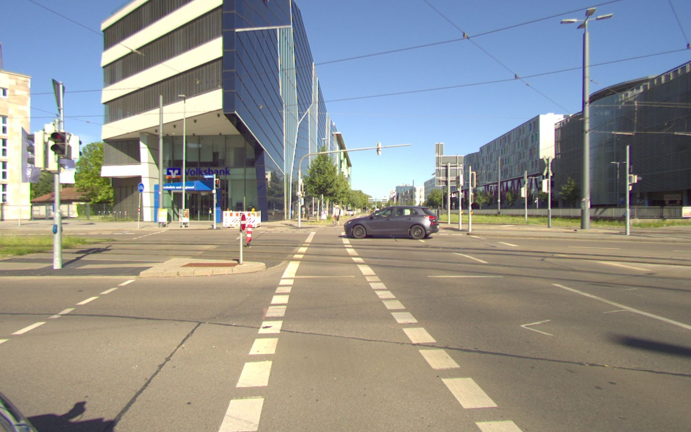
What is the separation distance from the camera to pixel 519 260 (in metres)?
10.7

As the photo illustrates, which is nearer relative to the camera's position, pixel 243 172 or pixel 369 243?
pixel 369 243

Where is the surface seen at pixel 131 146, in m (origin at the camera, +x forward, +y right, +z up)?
(39.98, -21.69, 6.80)

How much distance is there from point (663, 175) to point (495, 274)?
7807 centimetres

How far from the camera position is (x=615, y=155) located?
81.9m

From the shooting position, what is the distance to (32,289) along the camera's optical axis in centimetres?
716

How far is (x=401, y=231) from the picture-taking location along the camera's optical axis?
17741mm

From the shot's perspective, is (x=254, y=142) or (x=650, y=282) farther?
(x=254, y=142)

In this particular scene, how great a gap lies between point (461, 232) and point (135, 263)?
16888 mm

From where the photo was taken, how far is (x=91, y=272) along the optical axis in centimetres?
896

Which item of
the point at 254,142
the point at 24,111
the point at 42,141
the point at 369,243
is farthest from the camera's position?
the point at 24,111

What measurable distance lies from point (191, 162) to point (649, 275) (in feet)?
124

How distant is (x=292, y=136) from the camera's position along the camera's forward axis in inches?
1945

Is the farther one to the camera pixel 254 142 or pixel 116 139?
pixel 116 139

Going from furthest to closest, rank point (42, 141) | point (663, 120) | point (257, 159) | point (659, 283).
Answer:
point (663, 120)
point (257, 159)
point (42, 141)
point (659, 283)

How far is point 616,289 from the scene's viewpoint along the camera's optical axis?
266 inches

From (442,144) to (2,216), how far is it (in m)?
44.9

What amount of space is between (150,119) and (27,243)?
72.7ft

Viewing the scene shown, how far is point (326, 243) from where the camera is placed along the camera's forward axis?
16.7 meters

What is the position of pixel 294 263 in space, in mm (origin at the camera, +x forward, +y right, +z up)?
(10240, -1291, -1157)

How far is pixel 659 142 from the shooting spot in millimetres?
71342

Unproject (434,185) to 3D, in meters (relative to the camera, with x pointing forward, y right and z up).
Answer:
(30.69, 6.63, 2.24)

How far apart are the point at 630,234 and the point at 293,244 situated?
684 inches
